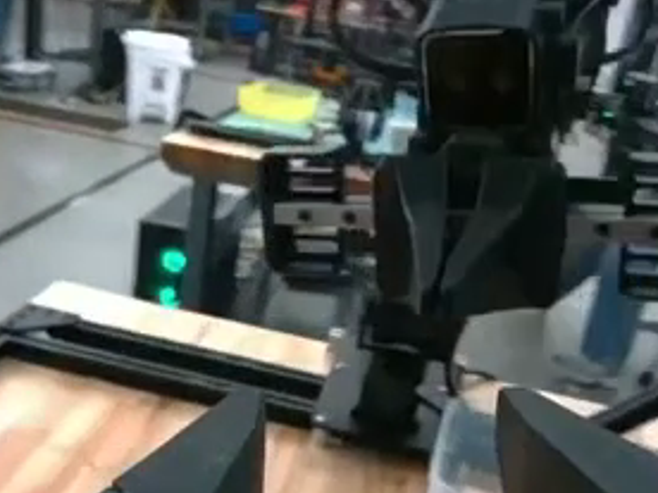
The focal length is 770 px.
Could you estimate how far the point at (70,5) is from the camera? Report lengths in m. 5.606 meters
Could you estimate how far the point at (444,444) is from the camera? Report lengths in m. 0.617 meters
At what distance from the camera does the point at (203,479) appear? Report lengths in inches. 2.9 inches
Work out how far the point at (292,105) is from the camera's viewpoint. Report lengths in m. 2.119 meters
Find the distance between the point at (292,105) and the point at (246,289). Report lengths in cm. 72.8 centimeters
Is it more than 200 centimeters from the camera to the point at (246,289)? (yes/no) Yes
